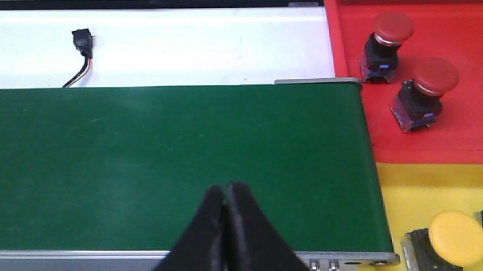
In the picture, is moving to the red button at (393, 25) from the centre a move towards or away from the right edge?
Towards.
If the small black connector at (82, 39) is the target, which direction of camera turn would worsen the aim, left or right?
Right.
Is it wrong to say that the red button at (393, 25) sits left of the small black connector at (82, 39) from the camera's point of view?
Yes.
